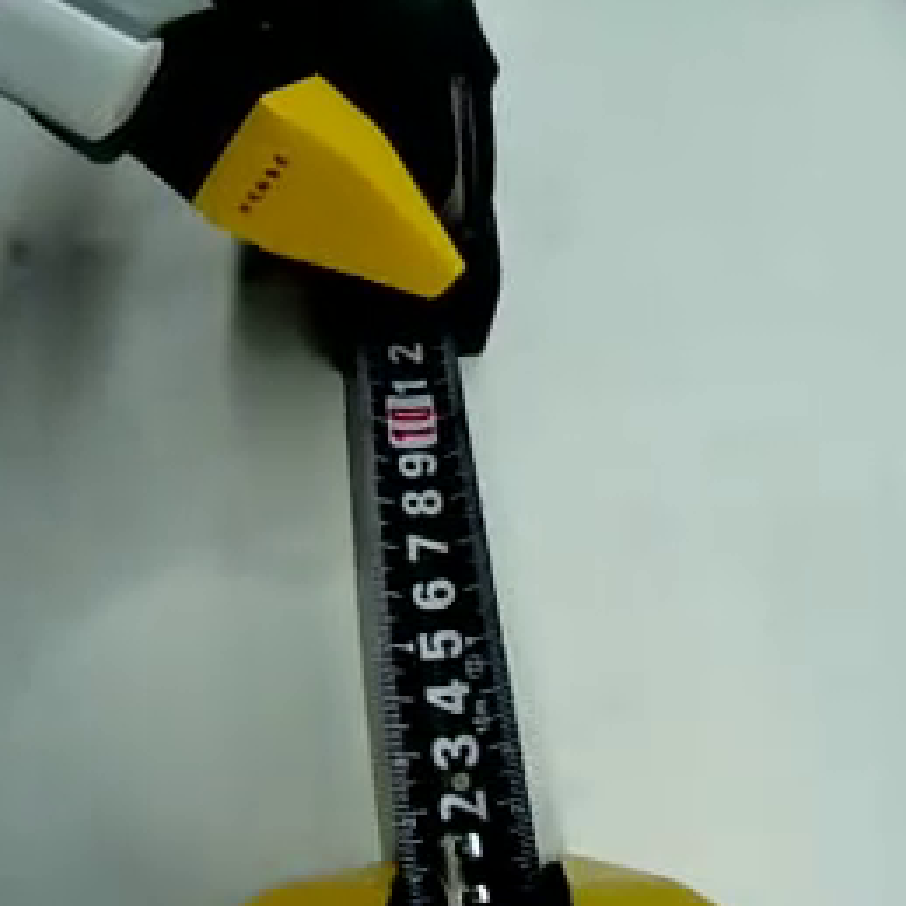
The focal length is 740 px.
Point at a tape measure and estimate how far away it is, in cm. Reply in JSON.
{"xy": [446, 732], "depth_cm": 12.0}
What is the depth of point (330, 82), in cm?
12.7
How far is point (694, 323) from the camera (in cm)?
18.3
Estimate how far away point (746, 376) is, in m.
0.17
